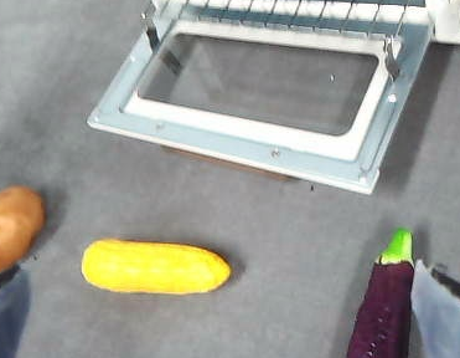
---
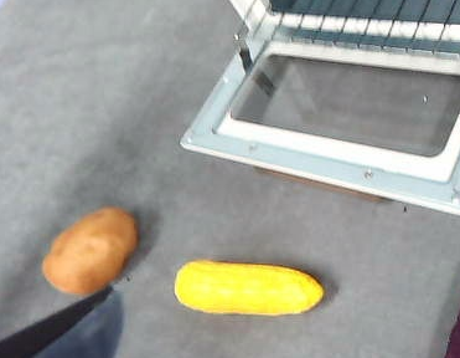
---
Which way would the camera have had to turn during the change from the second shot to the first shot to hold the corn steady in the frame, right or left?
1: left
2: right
1
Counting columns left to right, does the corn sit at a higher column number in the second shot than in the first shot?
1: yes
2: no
1
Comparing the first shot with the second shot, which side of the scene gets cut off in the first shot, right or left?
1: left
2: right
1
